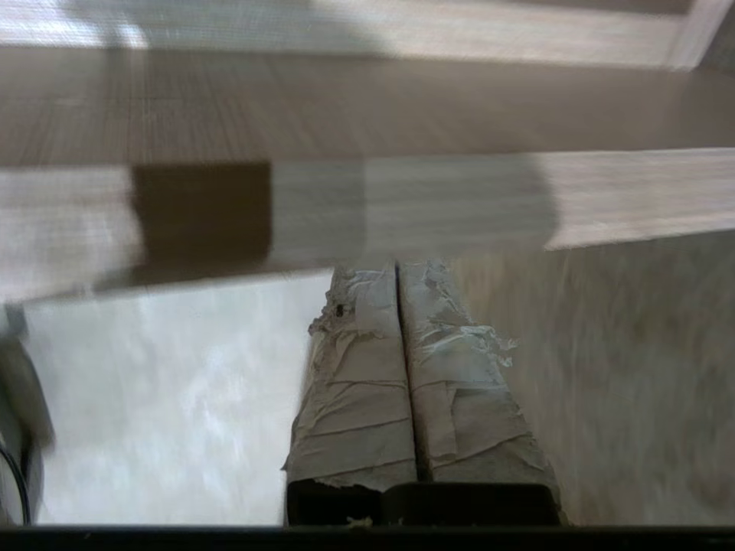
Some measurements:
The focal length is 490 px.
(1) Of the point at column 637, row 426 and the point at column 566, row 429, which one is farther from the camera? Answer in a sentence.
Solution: Between the point at column 566, row 429 and the point at column 637, row 426, the one lying at greater depth is the point at column 566, row 429.
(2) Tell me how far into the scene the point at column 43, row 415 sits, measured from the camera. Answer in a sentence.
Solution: The estimated depth of the point at column 43, row 415 from the camera is 675mm.
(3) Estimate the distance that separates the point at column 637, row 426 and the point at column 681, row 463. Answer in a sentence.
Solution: A string stretched from the point at column 637, row 426 to the point at column 681, row 463 would measure 37mm.
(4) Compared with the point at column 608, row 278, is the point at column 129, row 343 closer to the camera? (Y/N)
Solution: N.
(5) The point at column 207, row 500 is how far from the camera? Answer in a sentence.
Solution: Seen from the camera, the point at column 207, row 500 lies at a depth of 934mm.
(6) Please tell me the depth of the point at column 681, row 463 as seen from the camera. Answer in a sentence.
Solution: The point at column 681, row 463 lies at roughly 339mm from the camera.
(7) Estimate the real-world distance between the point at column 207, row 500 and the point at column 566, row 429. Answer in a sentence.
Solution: The point at column 566, row 429 lies at a distance from the point at column 207, row 500 of about 757mm.
